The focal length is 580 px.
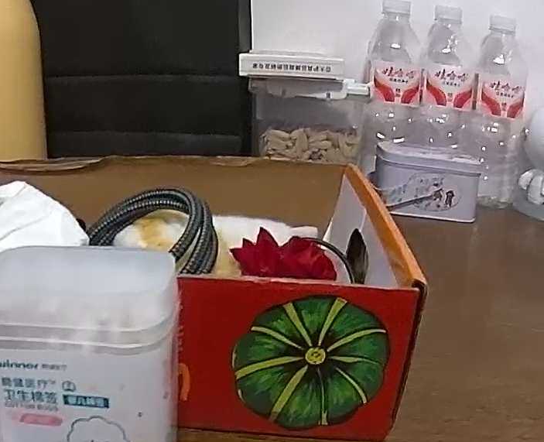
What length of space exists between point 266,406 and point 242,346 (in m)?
0.029

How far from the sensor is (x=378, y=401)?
8.48 inches

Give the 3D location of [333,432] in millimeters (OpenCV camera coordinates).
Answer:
(27, 84, 221)

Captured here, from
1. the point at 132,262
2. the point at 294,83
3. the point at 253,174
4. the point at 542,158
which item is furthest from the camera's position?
the point at 542,158

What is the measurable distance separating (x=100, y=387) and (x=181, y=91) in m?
0.454

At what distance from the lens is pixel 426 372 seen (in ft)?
0.929

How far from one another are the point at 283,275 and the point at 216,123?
34.1 cm

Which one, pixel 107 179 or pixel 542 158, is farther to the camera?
pixel 542 158

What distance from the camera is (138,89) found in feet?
1.903

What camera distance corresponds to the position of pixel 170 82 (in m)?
0.573

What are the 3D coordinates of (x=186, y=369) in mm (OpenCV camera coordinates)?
(-32, 56, 212)

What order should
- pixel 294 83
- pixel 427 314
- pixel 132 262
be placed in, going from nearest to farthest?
pixel 132 262
pixel 427 314
pixel 294 83

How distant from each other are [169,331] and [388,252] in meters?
0.124

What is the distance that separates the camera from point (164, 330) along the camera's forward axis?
16.4cm

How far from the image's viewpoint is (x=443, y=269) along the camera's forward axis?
1.413 feet

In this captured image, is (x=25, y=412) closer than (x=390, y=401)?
Yes

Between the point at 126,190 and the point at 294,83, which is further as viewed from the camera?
the point at 294,83

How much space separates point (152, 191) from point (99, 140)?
33.5cm

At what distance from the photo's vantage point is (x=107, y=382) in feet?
0.528

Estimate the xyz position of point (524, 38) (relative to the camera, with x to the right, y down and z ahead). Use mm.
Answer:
(313, -234, 637)

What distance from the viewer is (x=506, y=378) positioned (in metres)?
0.282

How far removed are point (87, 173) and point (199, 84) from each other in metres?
0.194

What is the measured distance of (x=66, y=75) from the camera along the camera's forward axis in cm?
58.8
